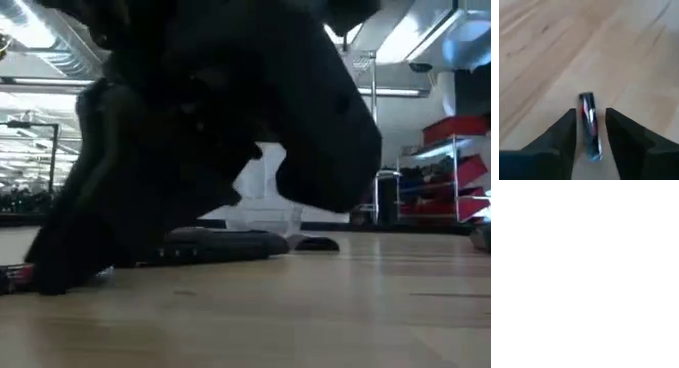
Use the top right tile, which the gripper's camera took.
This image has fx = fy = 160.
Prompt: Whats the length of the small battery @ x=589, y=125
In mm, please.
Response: 40 millimetres

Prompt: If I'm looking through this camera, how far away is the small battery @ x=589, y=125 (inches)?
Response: 3.8 inches

